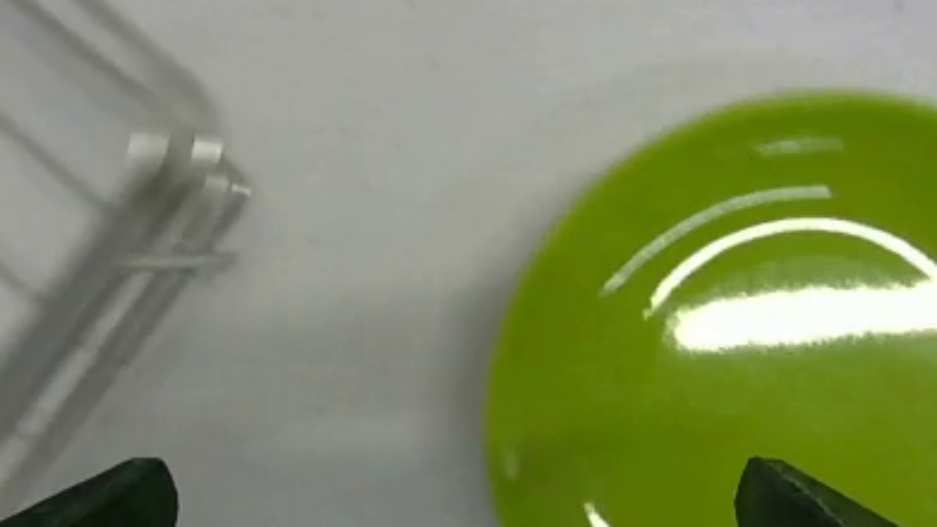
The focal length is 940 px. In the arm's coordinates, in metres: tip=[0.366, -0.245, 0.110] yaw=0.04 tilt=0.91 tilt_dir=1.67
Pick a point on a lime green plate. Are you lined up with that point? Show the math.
Lime green plate: at (844, 286)
Where the gripper would land, going straight down: (486, 455)
Error right in the picture ≈ 0.087 m
Error up in the picture ≈ 0.041 m
Picture right, in the arm's axes = (cos(yaw), sin(yaw)) = (cos(0.04), sin(0.04)) = (0.999, 0.040)
Picture up, in the arm's axes = (-sin(yaw), cos(yaw)) = (-0.040, 0.999)
Move = error right * picture right + error up * picture up = 0.087 * (0.999, 0.040) + 0.041 * (-0.040, 0.999) = (0.085, 0.044) m
Goal = tip + move = (0.366, -0.245) + (0.085, 0.044) = (0.451, -0.201) m
Length of the move = sqrt(0.085^2 + 0.044^2) = 0.096 m
Lined up (within 0.02 m)? 0.096 >= 0.02, so no
